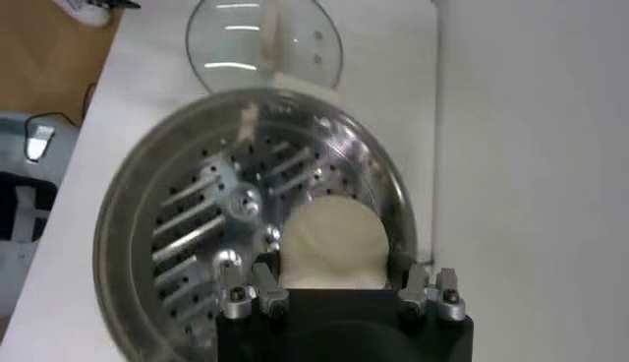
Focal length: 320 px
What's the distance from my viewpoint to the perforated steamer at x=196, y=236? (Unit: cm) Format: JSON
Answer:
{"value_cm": 35.3}
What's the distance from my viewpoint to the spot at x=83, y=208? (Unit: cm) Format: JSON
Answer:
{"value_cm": 46.6}
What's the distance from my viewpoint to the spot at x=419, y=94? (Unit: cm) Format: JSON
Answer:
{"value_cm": 64.7}
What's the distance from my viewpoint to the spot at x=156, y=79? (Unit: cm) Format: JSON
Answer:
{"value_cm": 53.7}
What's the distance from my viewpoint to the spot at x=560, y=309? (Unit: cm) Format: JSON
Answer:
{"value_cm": 33.1}
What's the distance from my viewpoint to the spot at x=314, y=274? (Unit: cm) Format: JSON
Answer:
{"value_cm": 21.2}
